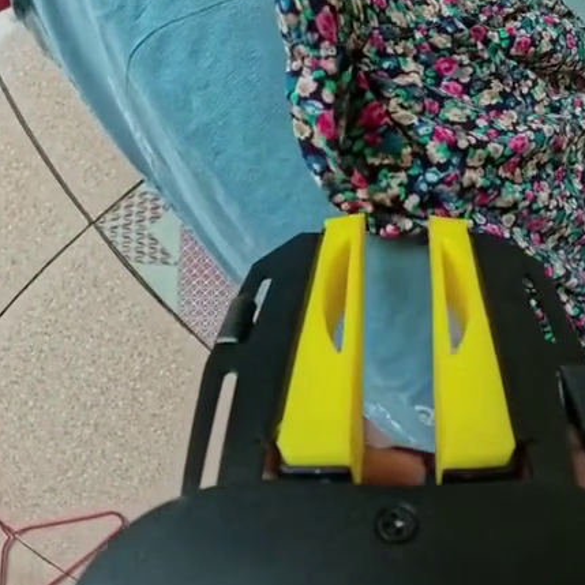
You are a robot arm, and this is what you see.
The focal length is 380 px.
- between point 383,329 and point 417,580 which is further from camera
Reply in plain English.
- When point 383,329 and point 417,580 are compared by camera distance, the farther is point 383,329.
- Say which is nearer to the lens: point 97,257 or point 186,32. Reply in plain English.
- Comparing point 97,257 with point 186,32, the nearer to the camera is point 186,32.
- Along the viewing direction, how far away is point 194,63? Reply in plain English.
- Point 194,63 sits 19.3cm from the camera.
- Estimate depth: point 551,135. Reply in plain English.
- Relative to the camera, point 551,135 sits at a depth of 23.8cm.
